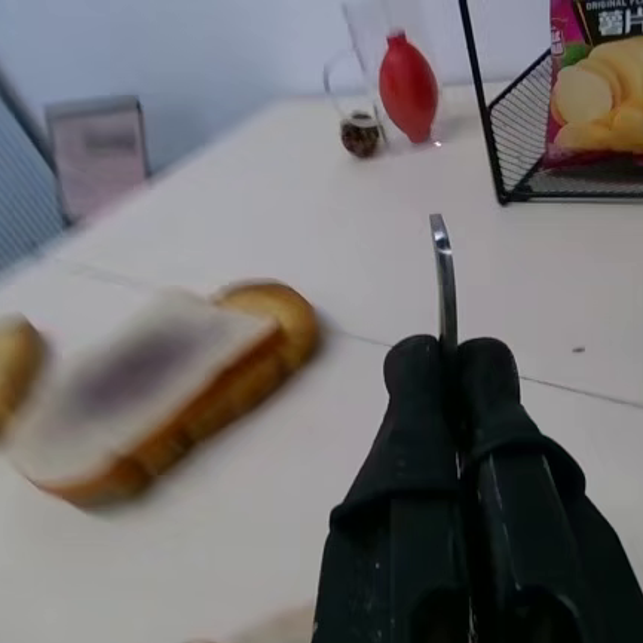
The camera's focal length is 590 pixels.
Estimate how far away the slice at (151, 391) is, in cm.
30.6
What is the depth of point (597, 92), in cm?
32.7
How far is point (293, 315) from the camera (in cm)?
32.7
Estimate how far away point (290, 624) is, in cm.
19.3
